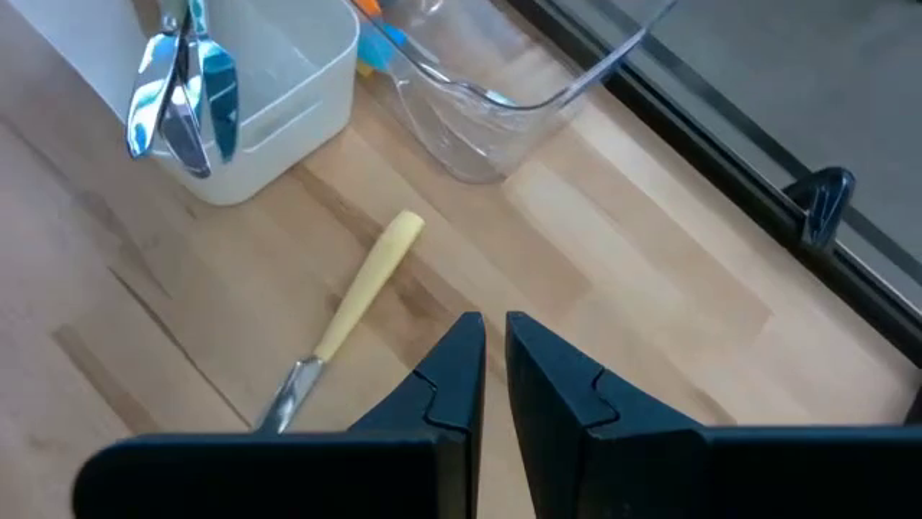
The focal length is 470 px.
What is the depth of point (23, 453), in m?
0.243
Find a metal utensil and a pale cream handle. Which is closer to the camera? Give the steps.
Metal utensil: pixel (216, 59), depth ≈ 23.9 cm
Pale cream handle: pixel (392, 245), depth ≈ 30.3 cm
Depths: 23.9 < 30.3
Answer: metal utensil
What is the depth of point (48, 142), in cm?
29.8
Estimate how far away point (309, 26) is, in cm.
31.8
